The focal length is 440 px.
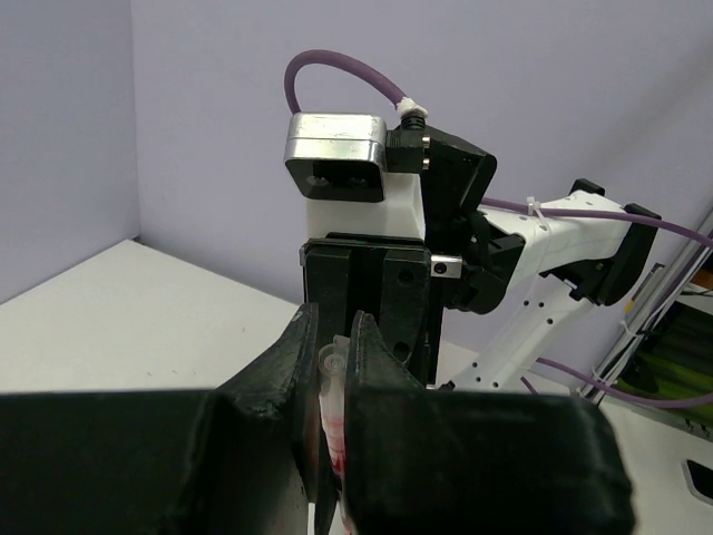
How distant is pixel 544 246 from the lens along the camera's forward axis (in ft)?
1.23

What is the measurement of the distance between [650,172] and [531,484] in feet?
2.46

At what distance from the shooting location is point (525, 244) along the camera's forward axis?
1.135 feet

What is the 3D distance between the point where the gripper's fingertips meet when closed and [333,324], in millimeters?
54

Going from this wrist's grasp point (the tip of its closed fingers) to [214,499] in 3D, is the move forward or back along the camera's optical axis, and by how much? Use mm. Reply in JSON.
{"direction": "back", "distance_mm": 111}

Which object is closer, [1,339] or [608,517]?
[608,517]

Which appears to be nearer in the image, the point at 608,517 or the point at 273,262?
the point at 608,517

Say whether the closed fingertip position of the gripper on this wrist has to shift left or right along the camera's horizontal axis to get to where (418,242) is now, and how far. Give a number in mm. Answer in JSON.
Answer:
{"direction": "right", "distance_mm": 36}

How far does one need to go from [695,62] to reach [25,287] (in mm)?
1082

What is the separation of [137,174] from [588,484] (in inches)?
41.08

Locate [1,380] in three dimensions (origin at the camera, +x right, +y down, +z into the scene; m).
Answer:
(-0.497, 0.153, 0.606)

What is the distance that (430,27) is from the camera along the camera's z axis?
2.082 feet

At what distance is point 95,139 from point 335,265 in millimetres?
790

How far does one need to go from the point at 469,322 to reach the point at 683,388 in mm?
2287

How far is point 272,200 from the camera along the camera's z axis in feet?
2.81

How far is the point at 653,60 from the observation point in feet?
1.87

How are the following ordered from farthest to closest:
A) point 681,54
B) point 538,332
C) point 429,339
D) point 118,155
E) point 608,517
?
point 118,155 > point 681,54 > point 538,332 > point 429,339 > point 608,517

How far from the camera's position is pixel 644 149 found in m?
0.62

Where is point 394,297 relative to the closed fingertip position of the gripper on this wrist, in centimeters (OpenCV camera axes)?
(2.3, -0.5, 4.5)

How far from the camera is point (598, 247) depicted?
0.43 metres

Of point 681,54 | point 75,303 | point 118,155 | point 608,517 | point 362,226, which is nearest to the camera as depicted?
point 608,517

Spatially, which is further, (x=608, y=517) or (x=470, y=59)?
(x=470, y=59)

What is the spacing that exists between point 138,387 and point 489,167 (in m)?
0.60

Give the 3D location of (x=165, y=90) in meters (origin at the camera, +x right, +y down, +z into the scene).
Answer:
(-0.359, -0.340, 0.816)

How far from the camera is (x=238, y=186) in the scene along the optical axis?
0.86 meters

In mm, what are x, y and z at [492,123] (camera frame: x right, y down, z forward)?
(209, -227, 668)

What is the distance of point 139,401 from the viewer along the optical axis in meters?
0.03
